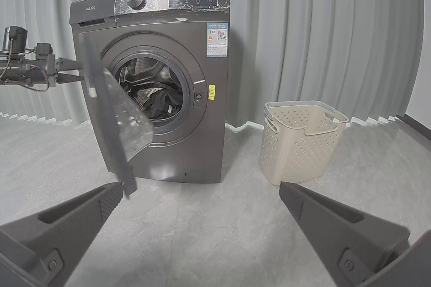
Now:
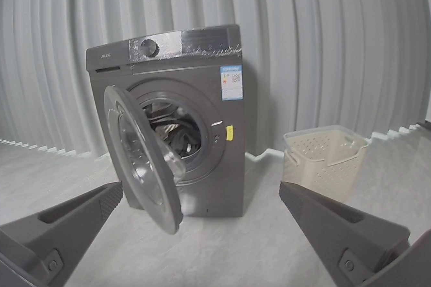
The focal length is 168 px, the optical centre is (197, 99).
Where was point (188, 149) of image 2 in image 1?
[169, 110]
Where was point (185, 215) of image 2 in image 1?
[164, 180]
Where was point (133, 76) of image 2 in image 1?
[118, 29]
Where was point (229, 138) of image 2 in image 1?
[210, 98]
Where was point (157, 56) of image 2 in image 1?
[144, 9]
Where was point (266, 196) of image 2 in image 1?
[244, 165]
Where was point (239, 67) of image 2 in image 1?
[225, 25]
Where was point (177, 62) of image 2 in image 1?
[164, 15]
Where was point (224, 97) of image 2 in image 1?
[208, 54]
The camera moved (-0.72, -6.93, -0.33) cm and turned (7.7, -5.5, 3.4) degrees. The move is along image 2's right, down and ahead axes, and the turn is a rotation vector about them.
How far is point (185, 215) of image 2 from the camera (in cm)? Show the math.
In image 1: (164, 180)
Lens distortion: too large to triangulate
Depth ≈ 71.9 cm
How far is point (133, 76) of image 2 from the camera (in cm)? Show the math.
In image 1: (118, 29)
Lens distortion: too large to triangulate
Depth ≈ 56.6 cm
